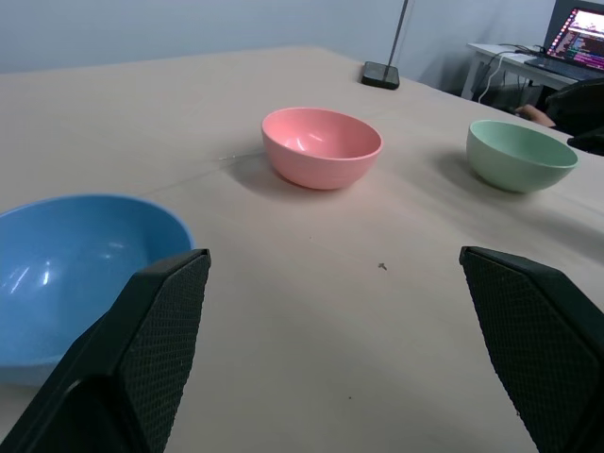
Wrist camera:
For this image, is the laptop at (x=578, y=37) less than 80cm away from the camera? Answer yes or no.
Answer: no
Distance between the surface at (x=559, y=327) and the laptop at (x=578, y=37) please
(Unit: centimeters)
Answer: 172.5cm
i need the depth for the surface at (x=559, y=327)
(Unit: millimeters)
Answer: 65mm
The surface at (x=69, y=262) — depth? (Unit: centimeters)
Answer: 25.7cm
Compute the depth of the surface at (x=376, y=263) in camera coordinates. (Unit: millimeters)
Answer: 318mm
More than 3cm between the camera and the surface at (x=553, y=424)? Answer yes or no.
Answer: yes
